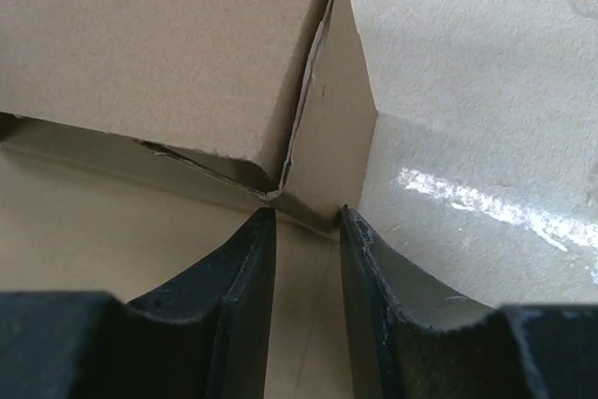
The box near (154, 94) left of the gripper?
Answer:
Yes.
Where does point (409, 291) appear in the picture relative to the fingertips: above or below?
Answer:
Below.
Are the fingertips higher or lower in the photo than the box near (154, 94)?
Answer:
Lower.
